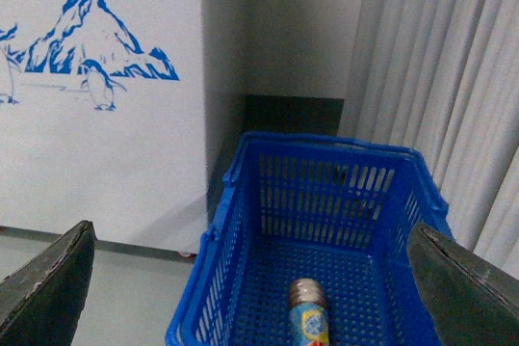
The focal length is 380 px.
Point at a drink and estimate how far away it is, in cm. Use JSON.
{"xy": [312, 334], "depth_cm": 56.8}
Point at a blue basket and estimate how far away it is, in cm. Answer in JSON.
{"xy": [197, 318], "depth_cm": 41.7}
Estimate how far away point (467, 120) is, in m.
0.513
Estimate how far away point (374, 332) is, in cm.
61.6
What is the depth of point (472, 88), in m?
0.514
